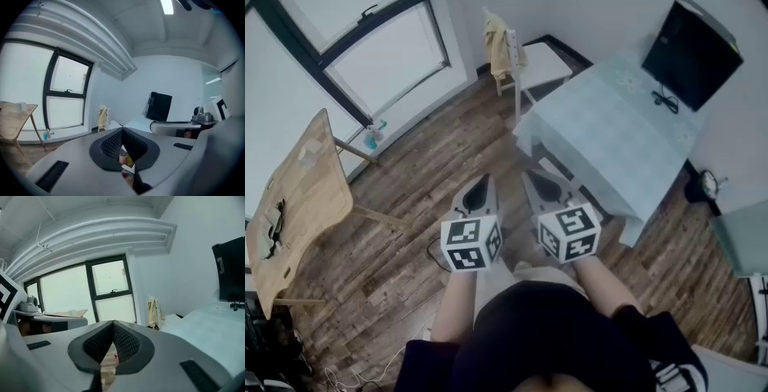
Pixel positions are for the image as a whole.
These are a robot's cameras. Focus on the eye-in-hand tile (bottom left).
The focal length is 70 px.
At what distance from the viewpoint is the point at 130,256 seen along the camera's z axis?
129.0cm

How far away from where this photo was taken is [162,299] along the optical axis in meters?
1.518

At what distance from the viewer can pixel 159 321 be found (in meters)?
0.832

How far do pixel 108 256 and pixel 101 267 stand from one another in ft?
1.050

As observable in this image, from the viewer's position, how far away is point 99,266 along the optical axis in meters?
1.525

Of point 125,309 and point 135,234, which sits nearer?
point 135,234

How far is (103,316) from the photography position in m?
1.648

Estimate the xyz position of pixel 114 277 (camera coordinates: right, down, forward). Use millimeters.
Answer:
(-166, -387, 1606)

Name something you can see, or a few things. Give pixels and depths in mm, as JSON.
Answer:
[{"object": "garment", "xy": [153, 312], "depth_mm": 882}]

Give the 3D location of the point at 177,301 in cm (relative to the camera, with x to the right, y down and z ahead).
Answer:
(135.3, 21.7, 158.9)

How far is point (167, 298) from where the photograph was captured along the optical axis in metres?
1.534

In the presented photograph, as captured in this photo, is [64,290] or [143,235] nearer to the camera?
[143,235]

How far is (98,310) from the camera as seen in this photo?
63.16 inches

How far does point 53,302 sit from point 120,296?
71.34 inches

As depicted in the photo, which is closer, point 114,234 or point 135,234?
point 114,234

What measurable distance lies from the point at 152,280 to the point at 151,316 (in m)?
0.818

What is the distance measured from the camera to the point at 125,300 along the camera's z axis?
5.546ft

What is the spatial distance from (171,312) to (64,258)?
2703 mm
